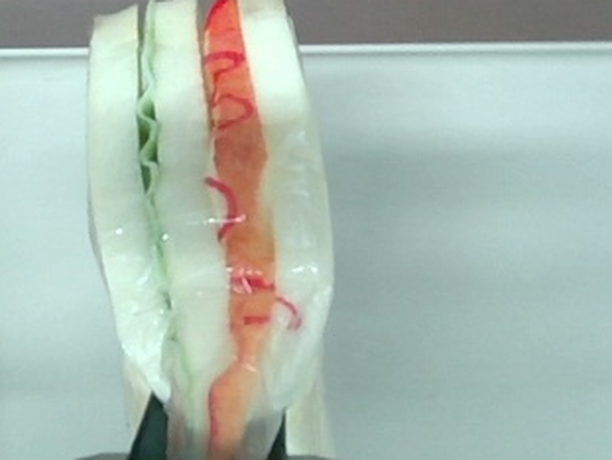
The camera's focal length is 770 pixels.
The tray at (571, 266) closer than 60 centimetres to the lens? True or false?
True
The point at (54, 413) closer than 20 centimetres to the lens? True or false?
False
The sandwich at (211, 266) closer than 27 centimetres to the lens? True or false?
True
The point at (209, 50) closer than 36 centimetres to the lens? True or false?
True
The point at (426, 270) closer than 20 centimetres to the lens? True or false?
False
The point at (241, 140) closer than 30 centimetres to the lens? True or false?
True
